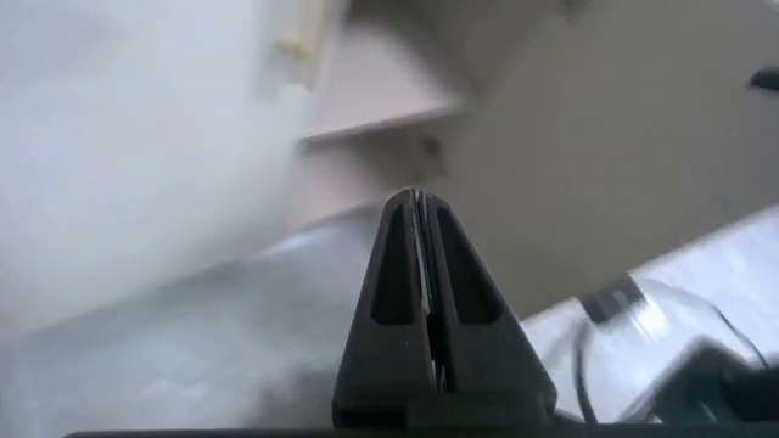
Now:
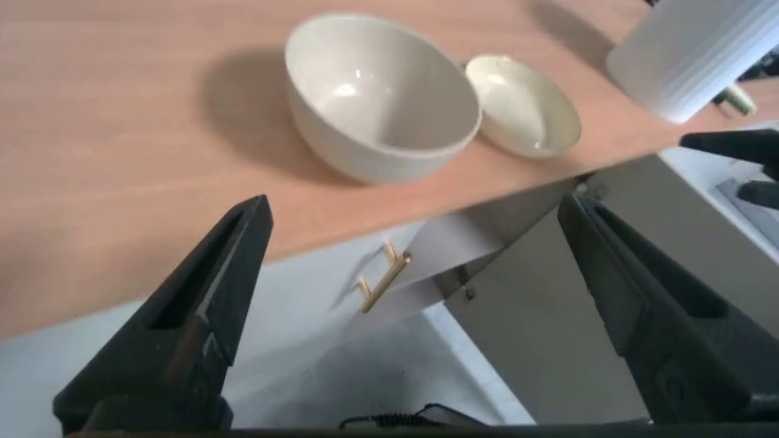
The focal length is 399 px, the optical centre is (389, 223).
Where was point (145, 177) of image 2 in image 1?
out of view
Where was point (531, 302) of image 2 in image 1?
[510, 162]
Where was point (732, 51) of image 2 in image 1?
out of view
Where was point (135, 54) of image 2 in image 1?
out of view
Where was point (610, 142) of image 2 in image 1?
out of view
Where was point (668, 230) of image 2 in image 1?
[667, 17]
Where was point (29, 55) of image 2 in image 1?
out of view
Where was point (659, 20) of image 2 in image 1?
out of view
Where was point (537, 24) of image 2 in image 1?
out of view
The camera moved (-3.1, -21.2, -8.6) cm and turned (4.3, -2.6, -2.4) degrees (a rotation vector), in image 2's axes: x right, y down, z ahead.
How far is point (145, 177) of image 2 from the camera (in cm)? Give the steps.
Match in image 1: out of view, so can't triangulate
Depth ≈ 22.0 cm
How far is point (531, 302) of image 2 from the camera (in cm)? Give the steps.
Match in image 1: (510, 162)
Lens distortion: small
With the camera's turn undone = (510, 162) rotated by (-4.3, 2.6, 2.4) degrees = (531, 197)
Disparity in y = 197 - 302 = -105 px
Pixels from centre = 197 - 223 = -26 px
Depth = (focal length * move down - pixels from centre * move ahead) / disparity = (399 * (-21.2) - (-26) * (-8.6)) / (-105) = (-8458.8 - 223.6) / (-105) = -8682.4 / (-105) = 82.7 cm
